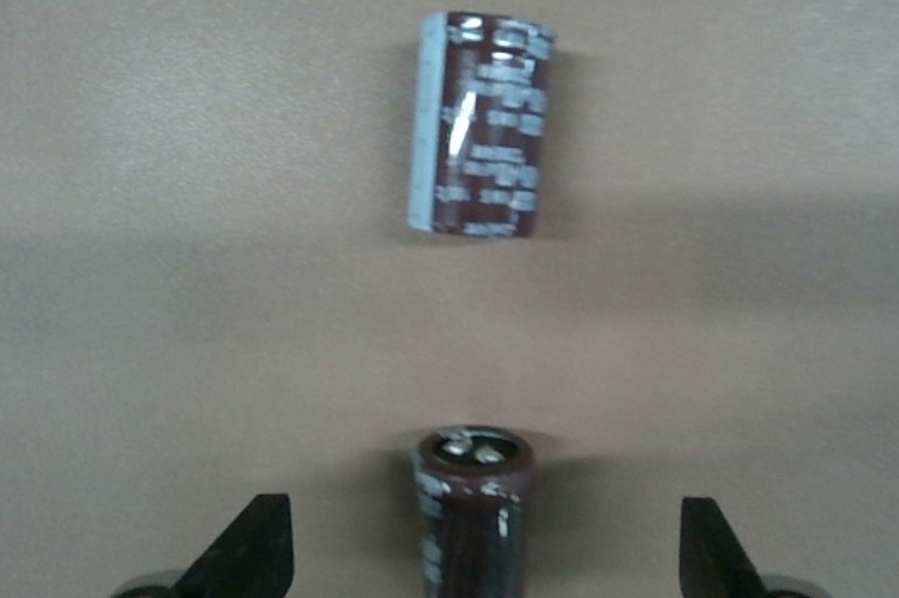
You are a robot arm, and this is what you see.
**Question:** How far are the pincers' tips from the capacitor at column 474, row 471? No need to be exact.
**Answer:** 20 mm

